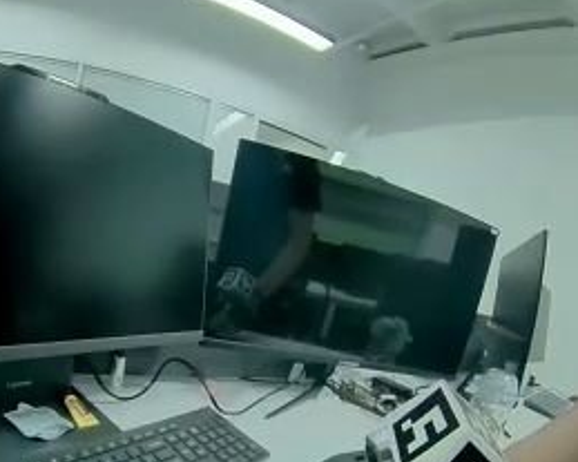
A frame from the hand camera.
Quick check: how far is the spot at pixel 251,99 from the spot at pixel 213,16?
A: 0.43 m
B: 0.89 m
B
Based on this photo, what's the distance between the spot at pixel 201,123 and the spot at pixel 427,83?
A: 4.35 m
B: 2.33 m
B
Compared with the spot at pixel 130,94, is the spot at pixel 230,43 farther from the camera?
A: Yes
B: No
A
Quick one: depth of the spot at pixel 416,101?
A: 3.64 m
B: 7.28 m
A
What is the depth value of the spot at pixel 427,83?
A: 1.93 m
B: 3.59 m
B
distance from camera to the spot at pixel 201,123?
A: 3.16 m
B: 1.44 m
A
